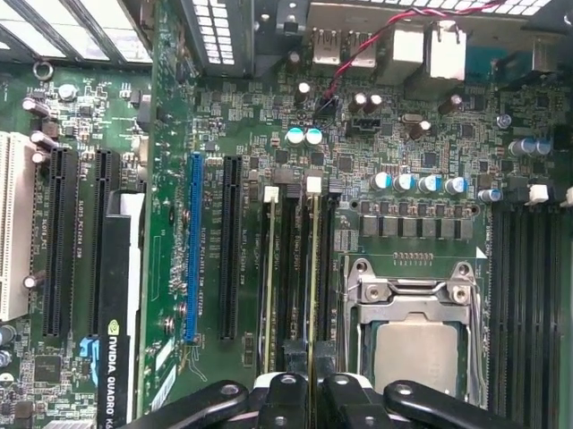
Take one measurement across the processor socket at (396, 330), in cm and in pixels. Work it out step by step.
Actual size ≈ 7.4 cm
Opposite edges: (343, 329), (480, 332)
Size in the image = sqrt((480 - 343)^2 + (332 - 329)^2) = 137 px
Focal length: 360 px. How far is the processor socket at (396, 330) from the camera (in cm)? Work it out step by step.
Depth = focal length * actual size / size in the image = 360 * 7.4 / 137 = 19.4 cm
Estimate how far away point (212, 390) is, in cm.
10.0
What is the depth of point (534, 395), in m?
0.188
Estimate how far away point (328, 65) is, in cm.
17.2
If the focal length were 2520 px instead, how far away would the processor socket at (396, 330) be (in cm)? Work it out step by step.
Depth = focal length * actual size / size in the image = 2520 * 7.4 / 137 = 136.1 cm
